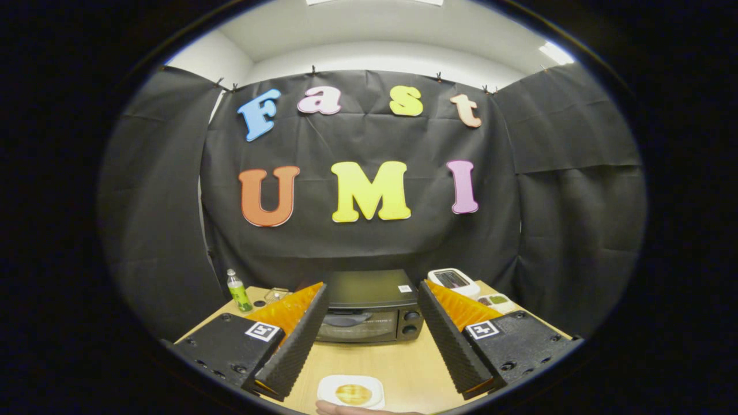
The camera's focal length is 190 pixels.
Q: Which is closer: the point at x=448, y=328, the point at x=520, y=223?
A: The point at x=448, y=328.
Q: Out of the closed toaster oven @ x=369, y=308 and the point at x=311, y=246, which is closer in?
A: The closed toaster oven @ x=369, y=308.
Q: Is the camera closer to the point at x=285, y=282 than to the point at x=468, y=94? Reply YES or NO.
A: YES.
Q: distance from the point at x=311, y=246 to the closed toaster oven @ x=369, y=308?
A: 0.477 meters.
Q: what is distance of the point at x=479, y=237 to the camera
A: 0.861 meters.
Q: distance from camera to the point at x=356, y=190?
A: 0.822 meters.
Q: The point at x=520, y=223 is how far from the point at x=285, y=282?
A: 1.321 meters.
